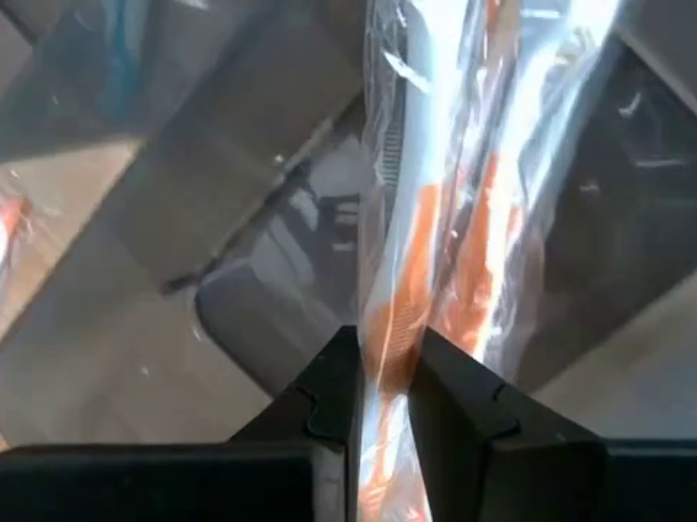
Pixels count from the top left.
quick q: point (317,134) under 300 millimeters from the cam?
yes
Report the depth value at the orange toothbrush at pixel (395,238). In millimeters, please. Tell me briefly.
From the viewpoint of this photo, the orange toothbrush at pixel (395,238) is 100 millimeters away.
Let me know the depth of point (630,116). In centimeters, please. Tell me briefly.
Point (630,116) sits 14.5 centimeters from the camera.
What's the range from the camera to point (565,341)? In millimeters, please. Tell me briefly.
Point (565,341) sits 164 millimeters from the camera.
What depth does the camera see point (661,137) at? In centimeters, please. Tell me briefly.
Along the camera's viewing axis, point (661,137) is 14.5 centimeters out.
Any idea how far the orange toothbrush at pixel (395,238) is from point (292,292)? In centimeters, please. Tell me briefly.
Measured in 3D, the distance from the orange toothbrush at pixel (395,238) to point (292,292) is 8.8 centimeters.
